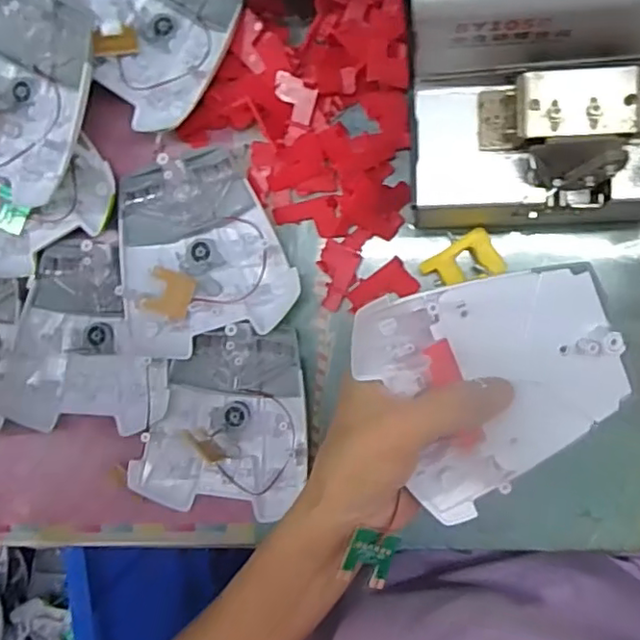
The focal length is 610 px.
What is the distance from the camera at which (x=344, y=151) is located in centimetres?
33.4

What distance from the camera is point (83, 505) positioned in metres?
0.391

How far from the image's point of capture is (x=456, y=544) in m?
0.350

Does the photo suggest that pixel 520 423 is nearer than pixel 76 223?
Yes

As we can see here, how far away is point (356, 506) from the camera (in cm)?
26.2

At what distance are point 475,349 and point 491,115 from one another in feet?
0.330

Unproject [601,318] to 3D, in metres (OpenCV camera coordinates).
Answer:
(0.119, -0.001, 0.251)

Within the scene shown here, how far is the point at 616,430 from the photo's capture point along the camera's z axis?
0.334m

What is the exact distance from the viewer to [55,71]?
1.122ft

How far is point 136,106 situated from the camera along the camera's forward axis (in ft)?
1.132

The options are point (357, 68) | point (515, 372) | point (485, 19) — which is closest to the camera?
point (485, 19)

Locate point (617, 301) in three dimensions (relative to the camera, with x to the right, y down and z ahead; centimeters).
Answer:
(16.6, -1.0, 33.2)

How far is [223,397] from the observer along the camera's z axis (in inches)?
14.34

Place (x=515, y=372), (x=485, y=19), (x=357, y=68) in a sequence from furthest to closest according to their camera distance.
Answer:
(x=357, y=68) → (x=515, y=372) → (x=485, y=19)

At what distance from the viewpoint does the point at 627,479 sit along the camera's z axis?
0.332 metres

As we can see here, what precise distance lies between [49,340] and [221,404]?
0.358 feet

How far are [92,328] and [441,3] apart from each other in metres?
0.266

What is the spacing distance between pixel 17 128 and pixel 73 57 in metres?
0.054

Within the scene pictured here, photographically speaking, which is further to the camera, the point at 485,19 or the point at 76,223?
the point at 76,223

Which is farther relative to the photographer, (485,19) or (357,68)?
(357,68)

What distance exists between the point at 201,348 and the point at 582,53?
0.809 ft

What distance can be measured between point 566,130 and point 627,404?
0.174 m

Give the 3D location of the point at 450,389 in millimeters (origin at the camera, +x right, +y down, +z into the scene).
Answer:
(55, 29, 256)
